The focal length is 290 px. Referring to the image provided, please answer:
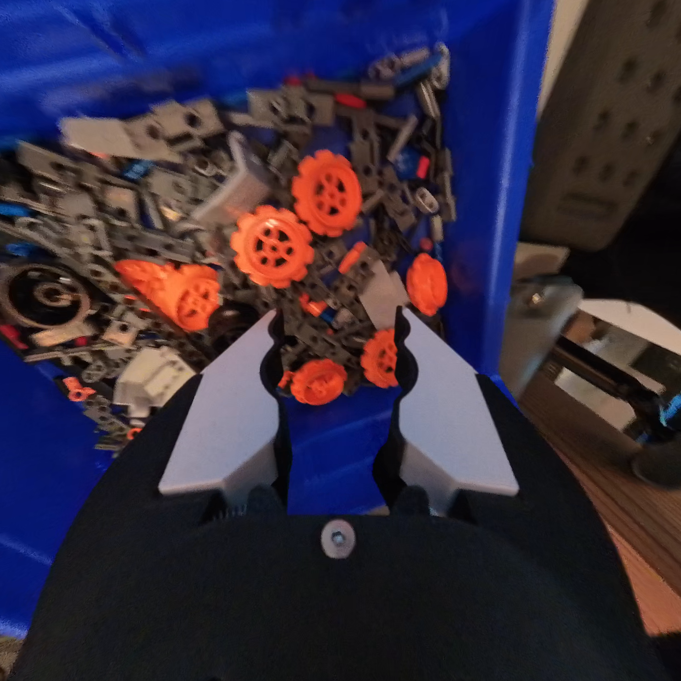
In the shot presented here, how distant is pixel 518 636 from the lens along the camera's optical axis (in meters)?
0.039

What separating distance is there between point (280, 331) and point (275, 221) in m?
0.060

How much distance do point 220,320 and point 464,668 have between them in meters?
0.154

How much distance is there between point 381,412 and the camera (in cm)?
20.4

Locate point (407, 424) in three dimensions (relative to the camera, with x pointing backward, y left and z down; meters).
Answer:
(-0.075, -0.018, 0.022)

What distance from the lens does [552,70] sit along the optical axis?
0.533ft

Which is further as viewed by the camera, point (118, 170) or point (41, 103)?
point (118, 170)

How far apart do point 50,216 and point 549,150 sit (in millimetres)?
267

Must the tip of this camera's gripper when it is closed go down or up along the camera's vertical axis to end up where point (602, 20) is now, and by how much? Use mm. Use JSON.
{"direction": "up", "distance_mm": 148}

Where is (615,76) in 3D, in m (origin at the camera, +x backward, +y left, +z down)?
(-0.154, -0.149, -0.143)

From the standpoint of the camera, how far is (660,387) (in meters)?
1.867

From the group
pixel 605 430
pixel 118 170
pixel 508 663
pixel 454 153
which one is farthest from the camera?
pixel 605 430

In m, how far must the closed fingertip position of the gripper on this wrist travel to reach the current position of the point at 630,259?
0.234

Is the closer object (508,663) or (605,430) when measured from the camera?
(508,663)

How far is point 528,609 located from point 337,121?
0.612 feet

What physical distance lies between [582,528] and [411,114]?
186 mm

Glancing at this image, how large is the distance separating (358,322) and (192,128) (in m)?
0.130

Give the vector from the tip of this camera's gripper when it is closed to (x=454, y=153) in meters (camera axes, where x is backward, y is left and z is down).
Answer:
(-0.005, -0.063, -0.087)

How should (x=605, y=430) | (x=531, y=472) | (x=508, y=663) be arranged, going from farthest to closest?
1. (x=605, y=430)
2. (x=531, y=472)
3. (x=508, y=663)

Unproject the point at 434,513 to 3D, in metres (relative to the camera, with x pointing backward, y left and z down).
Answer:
(-0.067, -0.022, 0.041)

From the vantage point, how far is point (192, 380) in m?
0.089

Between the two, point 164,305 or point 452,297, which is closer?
point 164,305

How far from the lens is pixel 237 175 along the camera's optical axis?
0.123 m

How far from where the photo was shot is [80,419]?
0.184 metres

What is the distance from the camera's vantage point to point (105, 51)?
0.260 ft

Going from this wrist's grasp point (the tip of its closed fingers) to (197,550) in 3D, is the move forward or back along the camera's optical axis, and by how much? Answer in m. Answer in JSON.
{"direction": "back", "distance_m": 0.104}

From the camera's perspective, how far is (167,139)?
0.402ft
